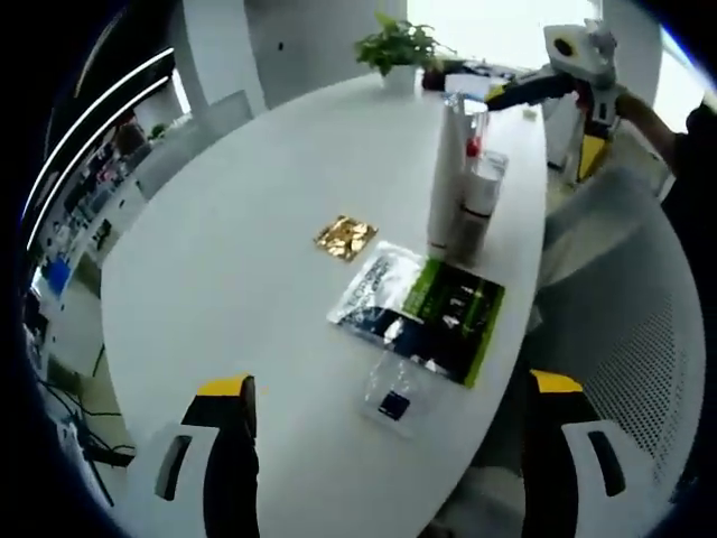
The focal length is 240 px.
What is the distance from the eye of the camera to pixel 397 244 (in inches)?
11.41

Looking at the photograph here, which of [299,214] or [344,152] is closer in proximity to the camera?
[299,214]

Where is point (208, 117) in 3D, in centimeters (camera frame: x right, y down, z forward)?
(-125.9, -115.7, 108.2)

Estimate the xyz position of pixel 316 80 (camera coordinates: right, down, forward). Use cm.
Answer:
(-72.5, -217.7, 189.9)

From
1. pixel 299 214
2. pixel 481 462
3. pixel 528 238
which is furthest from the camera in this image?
pixel 299 214

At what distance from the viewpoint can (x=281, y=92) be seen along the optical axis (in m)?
1.840

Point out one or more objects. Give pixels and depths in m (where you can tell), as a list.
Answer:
- small clear sachet (392, 395)
- green-and-black sachet pack (424, 312): 0.234 m
- potted plant (398, 47)
- tall white tube (447, 168): 0.163 m
- gold packet (344, 237): 0.306 m
- small white bottle (478, 211): 0.196 m

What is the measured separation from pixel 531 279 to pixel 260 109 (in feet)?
9.546

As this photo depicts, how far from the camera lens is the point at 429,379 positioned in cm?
20.0

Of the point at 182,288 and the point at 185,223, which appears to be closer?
the point at 182,288

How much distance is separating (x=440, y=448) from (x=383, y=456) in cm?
5.0

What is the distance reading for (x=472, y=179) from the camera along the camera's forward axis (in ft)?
0.586

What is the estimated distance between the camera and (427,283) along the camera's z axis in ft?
0.830

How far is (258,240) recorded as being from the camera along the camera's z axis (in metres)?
0.321

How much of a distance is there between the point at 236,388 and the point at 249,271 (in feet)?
0.820

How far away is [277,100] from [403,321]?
2818 millimetres

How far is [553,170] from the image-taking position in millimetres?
1586

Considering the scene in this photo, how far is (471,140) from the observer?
185 mm
